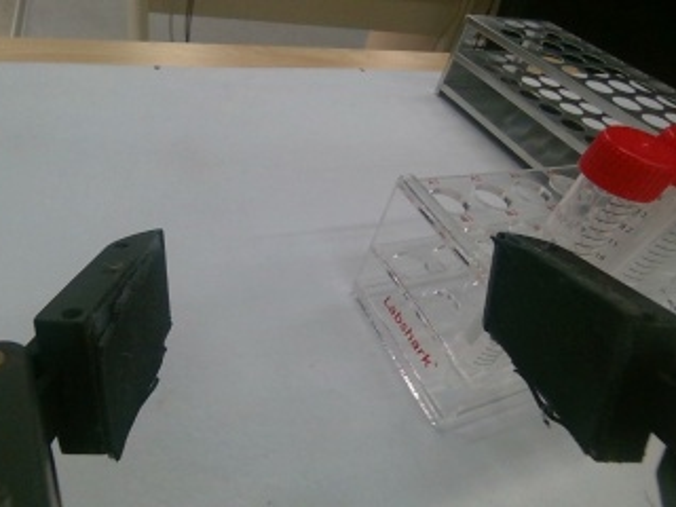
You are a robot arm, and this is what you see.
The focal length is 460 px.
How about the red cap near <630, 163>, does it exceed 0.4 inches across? Yes.
